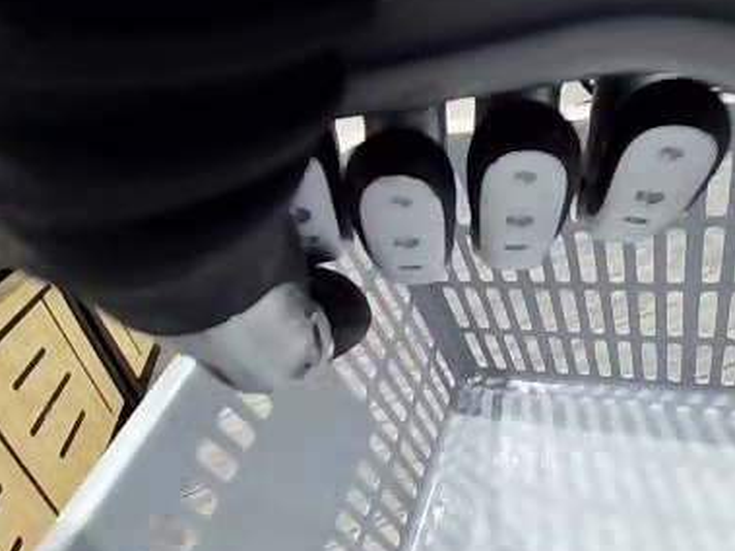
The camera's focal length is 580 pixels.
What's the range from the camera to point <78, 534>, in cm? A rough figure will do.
around 17 centimeters
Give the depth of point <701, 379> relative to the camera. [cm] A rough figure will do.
around 31 centimeters
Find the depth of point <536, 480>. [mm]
around 324 millimeters
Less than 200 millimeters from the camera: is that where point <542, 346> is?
no
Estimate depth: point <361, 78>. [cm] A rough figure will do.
around 7 centimeters
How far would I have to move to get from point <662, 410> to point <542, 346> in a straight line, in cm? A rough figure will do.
around 8 centimeters
